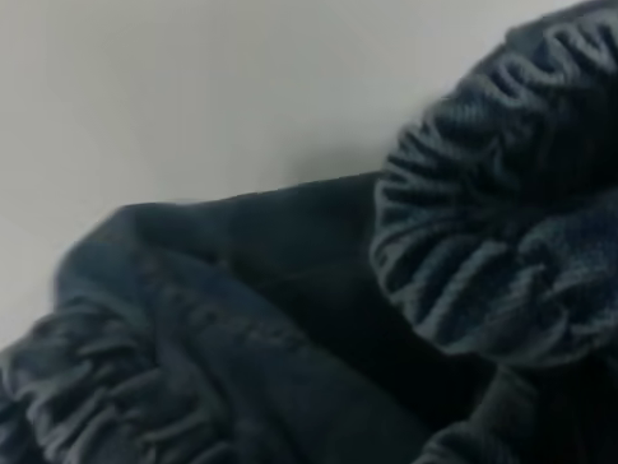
Estimate the distance from the camera to the spot at pixel (46, 69). Use cm.
In camera coordinates, the spot at pixel (46, 69) has a depth of 42.8 cm.
Estimate the distance from the camera to the spot at pixel (226, 29). Use cm.
In camera coordinates, the spot at pixel (226, 29) has a depth of 41.4 cm.
Estimate the distance from the camera to the spot at pixel (69, 46). Use cm.
In camera coordinates, the spot at pixel (69, 46) has a depth of 42.8 cm.
Estimate the distance from the camera to the spot at pixel (14, 50). Use cm.
In camera coordinates, the spot at pixel (14, 50) has a depth of 43.1 cm.
Estimate the distance from the camera to the spot at pixel (116, 96). Use cm.
In camera coordinates, the spot at pixel (116, 96) has a depth of 42.3 cm.
